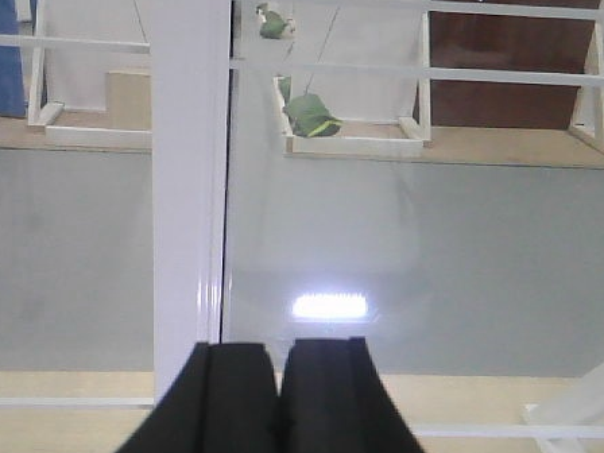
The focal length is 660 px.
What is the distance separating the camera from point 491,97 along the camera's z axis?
0.59 metres

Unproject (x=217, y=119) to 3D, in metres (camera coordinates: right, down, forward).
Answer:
(-0.071, -0.091, 0.560)

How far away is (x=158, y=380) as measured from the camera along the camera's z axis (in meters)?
0.67

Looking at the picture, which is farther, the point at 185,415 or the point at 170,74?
the point at 170,74

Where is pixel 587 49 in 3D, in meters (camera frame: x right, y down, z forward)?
(0.247, -0.154, 0.588)

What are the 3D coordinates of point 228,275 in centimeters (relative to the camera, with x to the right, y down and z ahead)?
(-7.1, 4.8, 64.4)

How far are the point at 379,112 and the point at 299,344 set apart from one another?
0.50 metres

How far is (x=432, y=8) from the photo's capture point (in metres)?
0.55

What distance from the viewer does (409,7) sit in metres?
0.55

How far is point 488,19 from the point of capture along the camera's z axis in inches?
22.28

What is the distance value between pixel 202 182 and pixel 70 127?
12.5cm

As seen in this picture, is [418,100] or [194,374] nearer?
[194,374]

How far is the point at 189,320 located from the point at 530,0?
41.5 centimetres

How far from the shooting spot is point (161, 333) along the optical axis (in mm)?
639

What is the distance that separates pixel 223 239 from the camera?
615 mm

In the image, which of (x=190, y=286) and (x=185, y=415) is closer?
(x=185, y=415)

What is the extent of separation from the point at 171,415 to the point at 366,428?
0.03 m

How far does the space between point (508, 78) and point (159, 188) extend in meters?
0.32

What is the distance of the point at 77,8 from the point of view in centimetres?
53.4

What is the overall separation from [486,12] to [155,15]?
27.2 cm

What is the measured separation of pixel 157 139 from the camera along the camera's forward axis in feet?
1.83
